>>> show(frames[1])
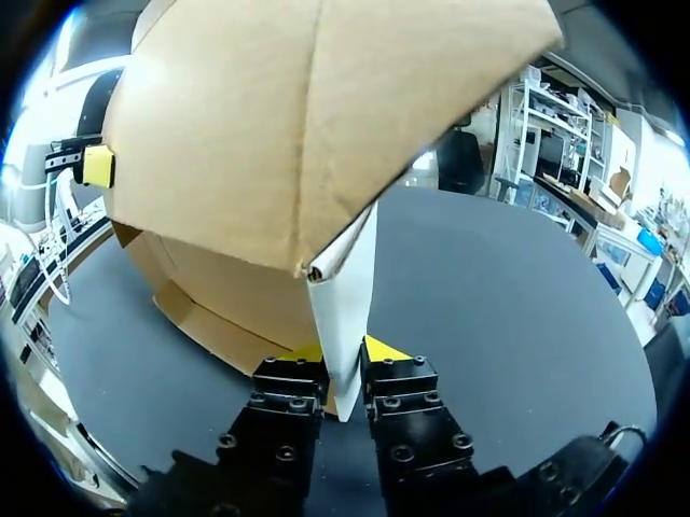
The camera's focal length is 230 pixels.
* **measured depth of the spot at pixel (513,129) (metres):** 2.00
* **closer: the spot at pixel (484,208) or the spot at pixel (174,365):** spot at pixel (174,365)
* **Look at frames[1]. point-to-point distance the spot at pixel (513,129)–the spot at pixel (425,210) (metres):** 3.02
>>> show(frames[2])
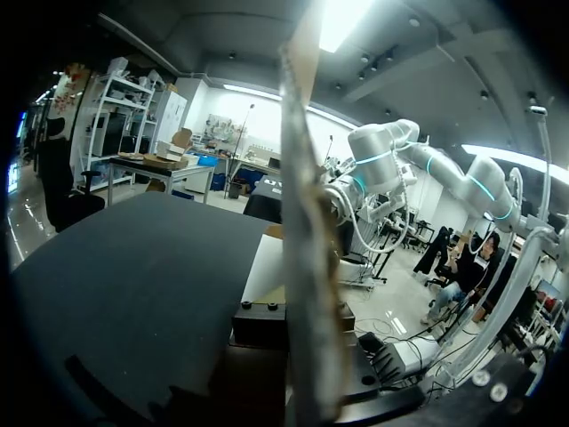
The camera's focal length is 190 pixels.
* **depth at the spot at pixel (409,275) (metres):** 2.58
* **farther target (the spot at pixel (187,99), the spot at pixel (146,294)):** spot at pixel (187,99)
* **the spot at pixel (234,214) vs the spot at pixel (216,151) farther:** spot at pixel (216,151)
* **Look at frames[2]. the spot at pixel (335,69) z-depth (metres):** 2.89
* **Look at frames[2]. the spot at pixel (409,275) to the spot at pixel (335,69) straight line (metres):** 4.19
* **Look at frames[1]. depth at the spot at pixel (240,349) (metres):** 0.15
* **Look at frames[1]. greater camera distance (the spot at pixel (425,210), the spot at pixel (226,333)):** spot at pixel (425,210)
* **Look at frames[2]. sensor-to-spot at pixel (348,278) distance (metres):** 1.72
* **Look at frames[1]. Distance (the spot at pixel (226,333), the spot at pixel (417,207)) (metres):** 0.39
